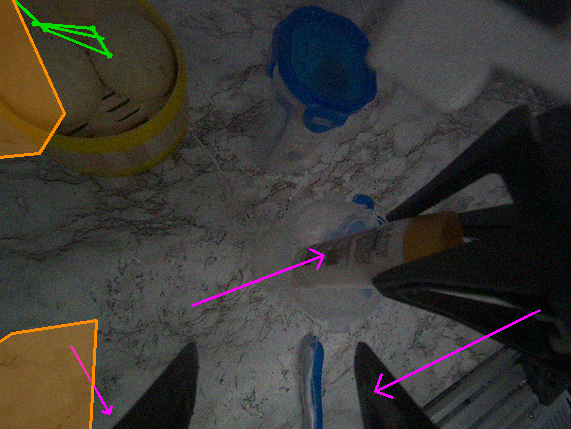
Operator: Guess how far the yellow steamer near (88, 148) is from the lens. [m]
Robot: 0.191 metres
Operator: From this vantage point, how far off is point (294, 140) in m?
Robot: 0.227 metres
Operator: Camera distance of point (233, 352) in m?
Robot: 0.249 metres
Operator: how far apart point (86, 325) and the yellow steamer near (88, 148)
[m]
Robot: 0.150 metres
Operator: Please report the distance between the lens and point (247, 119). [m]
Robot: 0.307 metres
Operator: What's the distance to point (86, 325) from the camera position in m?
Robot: 0.210 metres
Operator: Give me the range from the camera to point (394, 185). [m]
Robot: 0.368 metres
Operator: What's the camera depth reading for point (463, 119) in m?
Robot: 0.452 metres
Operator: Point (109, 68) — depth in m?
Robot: 0.211 metres
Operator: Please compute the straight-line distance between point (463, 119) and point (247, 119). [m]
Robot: 0.397 metres
